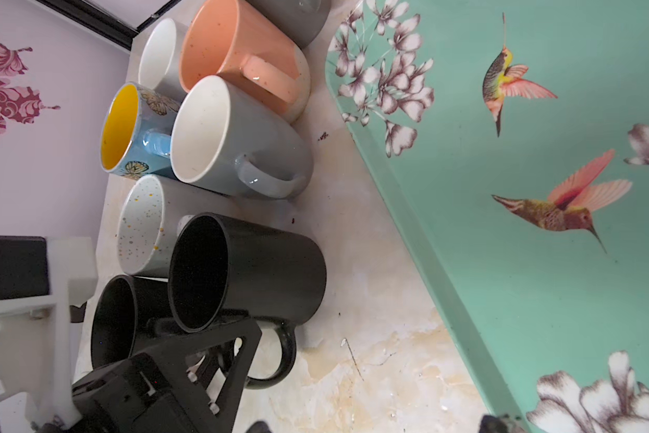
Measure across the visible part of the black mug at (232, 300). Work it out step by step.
Physical size ≈ 11.1 cm
Endpoints: (167, 284), (308, 319)
Apparent size = √((308 − 167)² + (319 − 284)²) = 145 px
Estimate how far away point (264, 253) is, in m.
0.26
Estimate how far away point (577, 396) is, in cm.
18.9
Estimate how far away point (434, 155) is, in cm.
26.1
